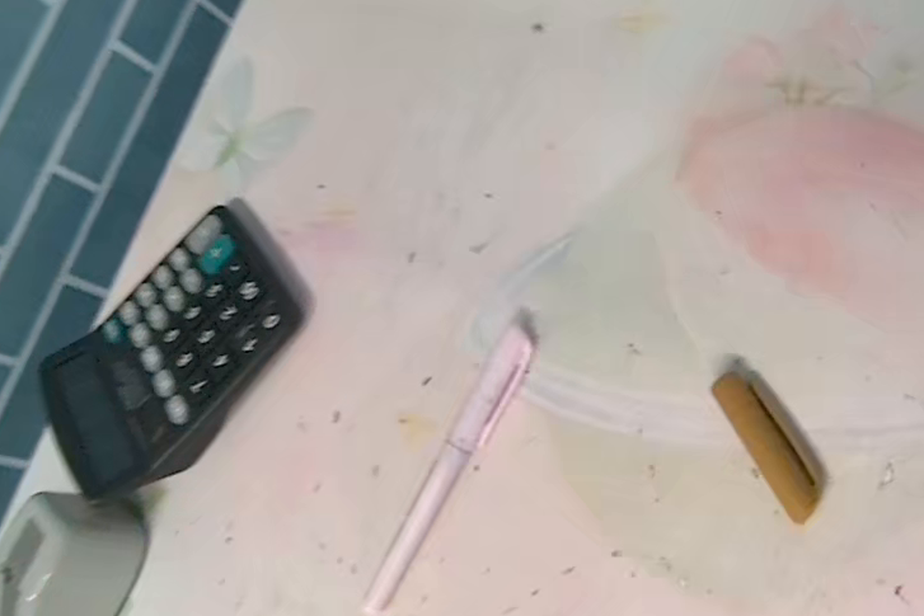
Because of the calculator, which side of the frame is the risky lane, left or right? Left
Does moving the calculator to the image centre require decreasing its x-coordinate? No
